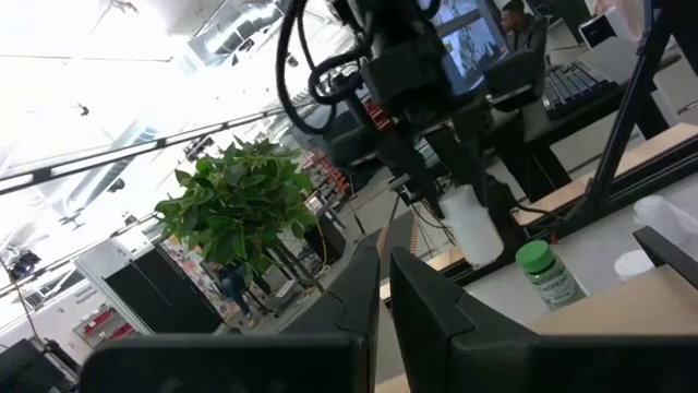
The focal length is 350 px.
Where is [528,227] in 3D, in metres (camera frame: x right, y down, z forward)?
(0.336, 0.053, 0.671)

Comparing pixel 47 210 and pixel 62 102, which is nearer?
pixel 62 102

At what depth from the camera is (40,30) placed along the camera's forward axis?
7.938 ft

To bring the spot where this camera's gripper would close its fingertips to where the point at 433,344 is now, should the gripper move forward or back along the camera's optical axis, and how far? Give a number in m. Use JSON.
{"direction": "back", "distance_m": 0.045}

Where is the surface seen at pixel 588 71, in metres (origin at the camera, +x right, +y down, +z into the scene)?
(0.656, -0.356, 0.970)

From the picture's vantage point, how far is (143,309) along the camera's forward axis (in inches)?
159.70

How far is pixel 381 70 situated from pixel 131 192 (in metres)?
4.514

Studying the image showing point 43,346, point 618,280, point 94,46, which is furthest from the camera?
point 94,46

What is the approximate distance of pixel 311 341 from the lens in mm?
35

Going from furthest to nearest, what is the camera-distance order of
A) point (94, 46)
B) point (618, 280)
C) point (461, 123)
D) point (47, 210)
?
point (47, 210) > point (94, 46) > point (618, 280) > point (461, 123)

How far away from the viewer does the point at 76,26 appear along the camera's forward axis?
8.437 ft

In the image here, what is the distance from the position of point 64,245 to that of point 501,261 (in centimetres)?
465.7

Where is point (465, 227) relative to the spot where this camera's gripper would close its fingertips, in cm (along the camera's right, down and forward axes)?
(8.5, 0.4, 18.8)

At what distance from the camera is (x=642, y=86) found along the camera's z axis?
1.654 ft

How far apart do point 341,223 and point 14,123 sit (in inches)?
132.91

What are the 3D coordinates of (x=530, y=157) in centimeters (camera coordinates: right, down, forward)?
(50.1, -11.8, 98.7)

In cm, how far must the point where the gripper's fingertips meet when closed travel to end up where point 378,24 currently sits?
22.7

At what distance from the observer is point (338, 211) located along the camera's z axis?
191.57 inches

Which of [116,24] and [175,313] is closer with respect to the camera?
[116,24]

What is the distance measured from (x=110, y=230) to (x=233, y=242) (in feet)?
14.265

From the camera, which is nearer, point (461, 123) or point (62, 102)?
point (461, 123)

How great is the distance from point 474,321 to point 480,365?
0.016 meters

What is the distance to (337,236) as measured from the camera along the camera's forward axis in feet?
15.219

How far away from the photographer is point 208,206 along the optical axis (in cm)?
45.2

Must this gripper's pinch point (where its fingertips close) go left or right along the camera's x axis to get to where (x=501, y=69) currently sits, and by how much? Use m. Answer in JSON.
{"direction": "right", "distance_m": 0.104}

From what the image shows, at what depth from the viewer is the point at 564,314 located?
0.278m

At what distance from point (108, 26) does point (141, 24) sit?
0.266 meters
